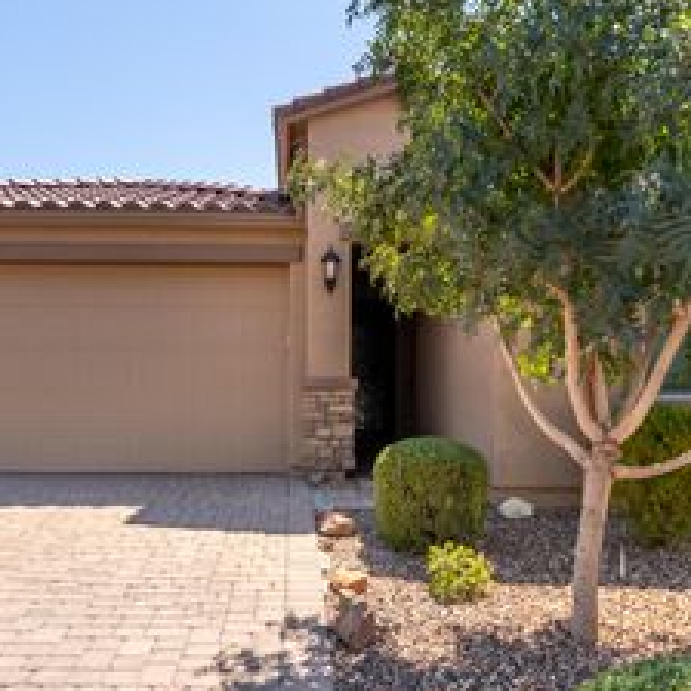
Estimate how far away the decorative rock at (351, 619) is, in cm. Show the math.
Edges: (354, 596), (354, 650)
Physical size ≈ 33.1 cm
Apparent size = 650 − 596 = 54 px
Focal length ≈ 660 px
Depth = focal length × physical size / apparent size = 660 × 33.1 / 54 = 404.6 cm
